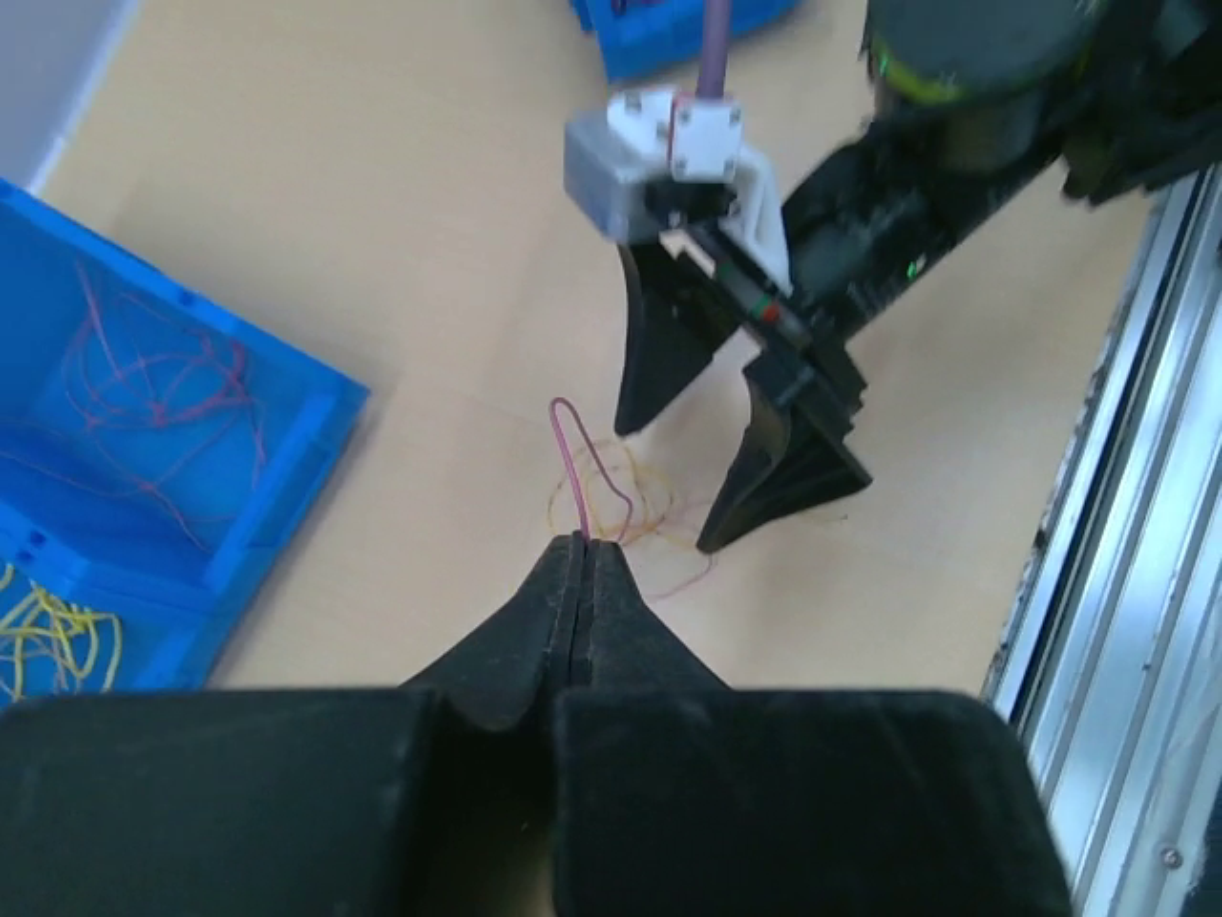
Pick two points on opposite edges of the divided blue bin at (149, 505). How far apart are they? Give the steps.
Real span ≈ 16.0 cm
Edge pixels: (23, 576), (187, 288)
Apparent span = sqrt((187 - 23)^2 + (576 - 288)^2) = 331 px
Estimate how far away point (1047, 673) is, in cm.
39.3
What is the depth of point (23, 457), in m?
0.44
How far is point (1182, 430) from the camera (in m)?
0.40
